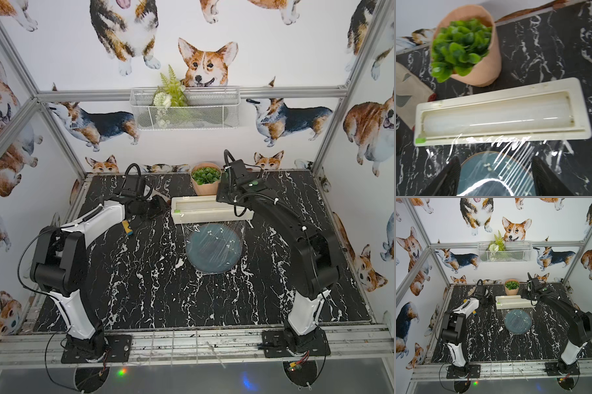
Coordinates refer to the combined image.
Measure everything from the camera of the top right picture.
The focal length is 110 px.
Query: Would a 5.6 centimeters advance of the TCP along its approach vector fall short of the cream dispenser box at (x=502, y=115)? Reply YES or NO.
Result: YES
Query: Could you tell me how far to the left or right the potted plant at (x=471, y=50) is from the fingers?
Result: 4.2 centimeters left
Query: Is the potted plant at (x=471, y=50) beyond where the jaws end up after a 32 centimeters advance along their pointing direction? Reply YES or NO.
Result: NO
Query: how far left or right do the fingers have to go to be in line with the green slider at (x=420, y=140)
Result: 18.8 centimeters left
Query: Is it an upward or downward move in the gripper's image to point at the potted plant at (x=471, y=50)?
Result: up
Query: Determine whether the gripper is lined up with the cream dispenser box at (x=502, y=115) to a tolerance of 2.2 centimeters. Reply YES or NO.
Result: NO
